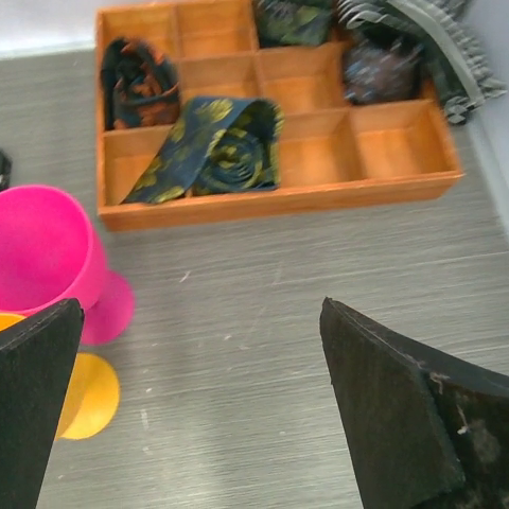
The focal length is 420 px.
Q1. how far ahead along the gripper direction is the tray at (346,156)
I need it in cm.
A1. The tray at (346,156) is 28 centimeters ahead.

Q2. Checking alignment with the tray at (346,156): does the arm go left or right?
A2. For the tray at (346,156), it's right.

